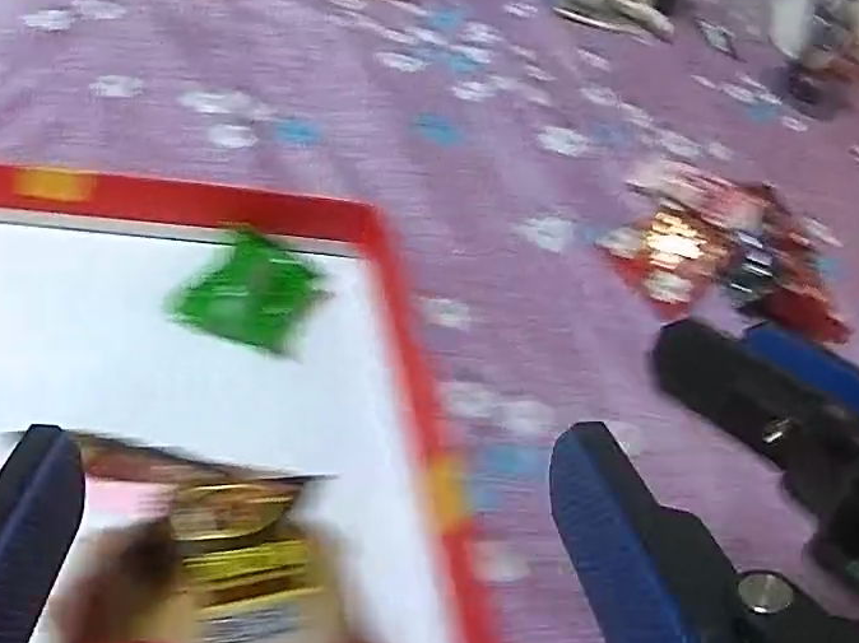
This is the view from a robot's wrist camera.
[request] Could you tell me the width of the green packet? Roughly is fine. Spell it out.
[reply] four centimetres
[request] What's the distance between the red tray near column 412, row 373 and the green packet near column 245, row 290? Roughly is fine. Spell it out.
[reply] seven centimetres
